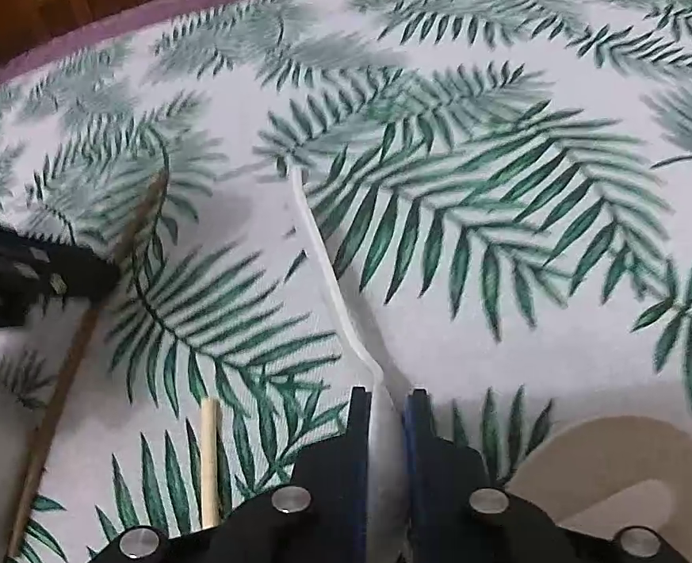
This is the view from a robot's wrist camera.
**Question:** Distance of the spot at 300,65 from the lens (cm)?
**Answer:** about 30.8 cm

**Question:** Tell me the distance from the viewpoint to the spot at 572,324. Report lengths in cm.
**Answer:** about 14.8 cm

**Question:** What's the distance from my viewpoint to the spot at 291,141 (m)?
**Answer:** about 0.249 m

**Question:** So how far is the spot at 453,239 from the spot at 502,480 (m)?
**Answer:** about 0.094 m

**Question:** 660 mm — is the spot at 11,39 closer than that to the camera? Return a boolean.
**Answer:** false

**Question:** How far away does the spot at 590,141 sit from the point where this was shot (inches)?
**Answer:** about 7.9 in

